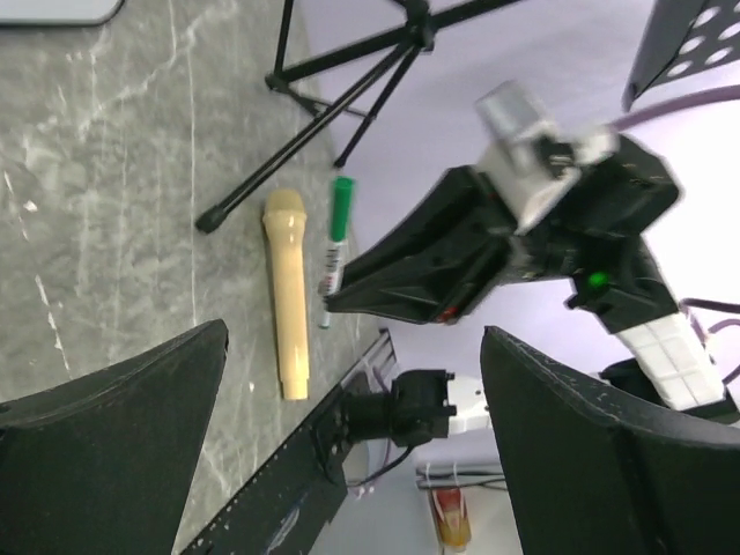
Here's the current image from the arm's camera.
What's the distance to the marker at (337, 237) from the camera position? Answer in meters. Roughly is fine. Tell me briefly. 0.25 meters or so.
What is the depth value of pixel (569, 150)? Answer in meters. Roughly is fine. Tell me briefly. About 0.24 meters.
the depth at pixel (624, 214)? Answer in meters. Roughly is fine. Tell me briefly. The camera is 0.30 meters from pixel (624, 214).
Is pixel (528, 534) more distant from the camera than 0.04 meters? Yes.
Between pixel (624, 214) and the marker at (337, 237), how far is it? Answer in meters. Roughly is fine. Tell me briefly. Straight line: 0.20 meters.
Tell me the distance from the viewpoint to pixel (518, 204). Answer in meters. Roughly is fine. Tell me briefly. Somewhere near 0.27 meters.
